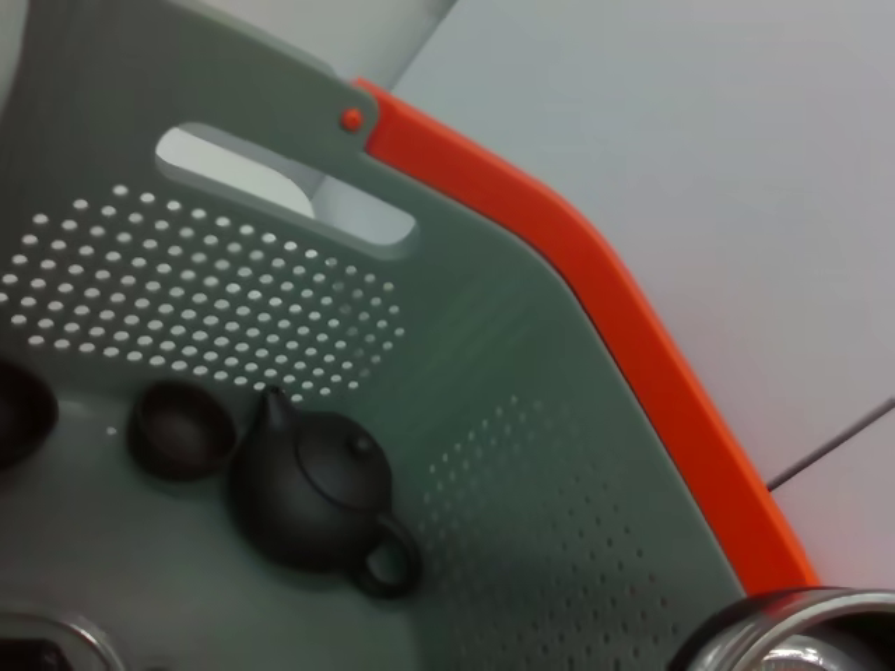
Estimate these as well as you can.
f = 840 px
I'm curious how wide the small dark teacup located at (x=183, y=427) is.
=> Just about 46 mm.
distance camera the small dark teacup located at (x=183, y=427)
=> Approximately 381 mm.
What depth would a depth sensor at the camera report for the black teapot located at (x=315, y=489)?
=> Depth: 363 mm.
